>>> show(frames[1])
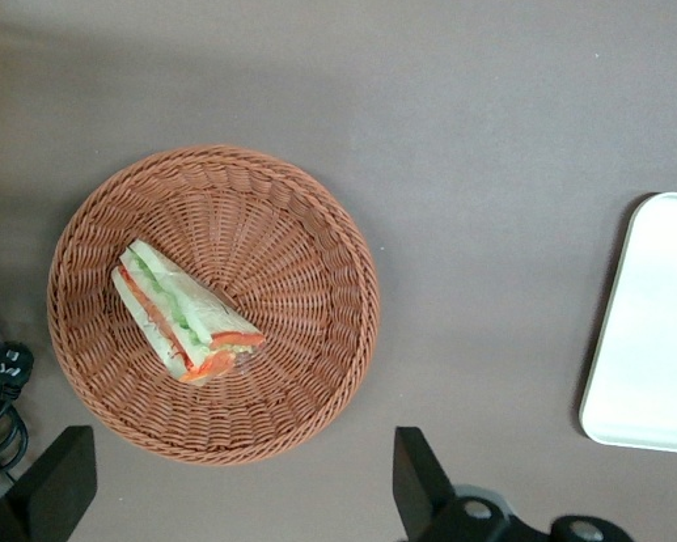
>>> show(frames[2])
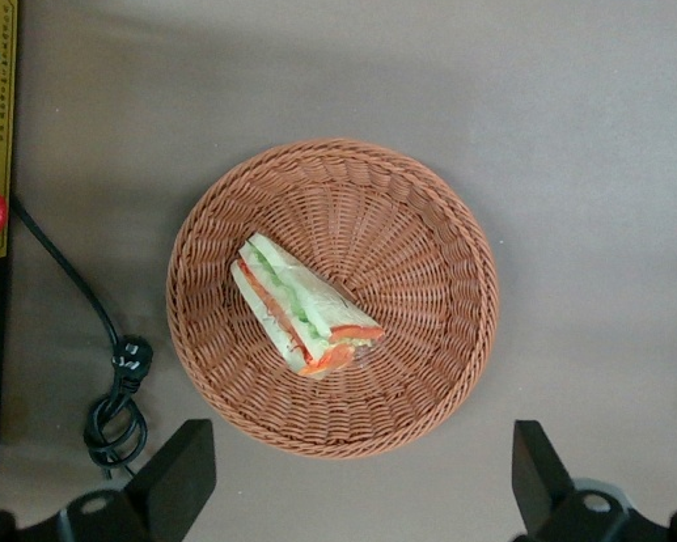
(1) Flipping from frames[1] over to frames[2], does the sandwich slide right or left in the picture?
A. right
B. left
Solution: A
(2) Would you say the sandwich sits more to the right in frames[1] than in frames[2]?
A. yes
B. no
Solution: B
